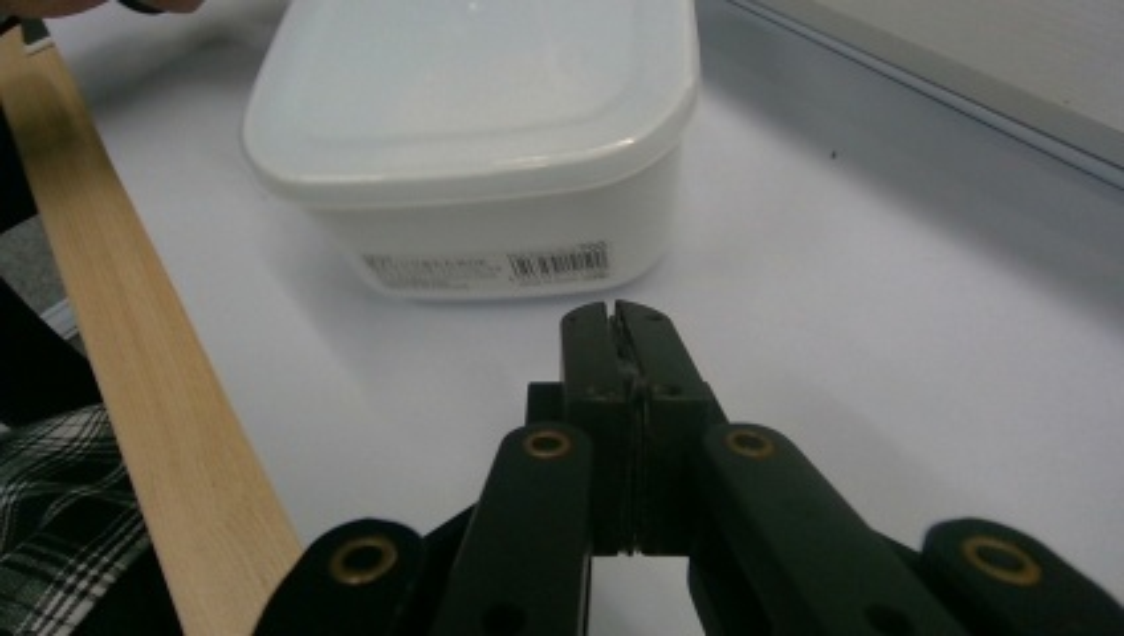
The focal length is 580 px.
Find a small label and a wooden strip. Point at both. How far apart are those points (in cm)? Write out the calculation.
Small label: pixel (560, 266), depth ≈ 16.1 cm
Wooden strip: pixel (229, 549), depth ≈ 17.7 cm
Offset across the image ≈ 13.4 cm
Depth offset = 17.7 − 16.1 = 1.6 cm
Distance = √(offset across the image² + depth offset²) = √(13.4² + 1.6²) = 13.5 cm
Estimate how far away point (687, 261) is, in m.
0.180
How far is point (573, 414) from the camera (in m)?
0.079
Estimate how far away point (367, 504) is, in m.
0.159
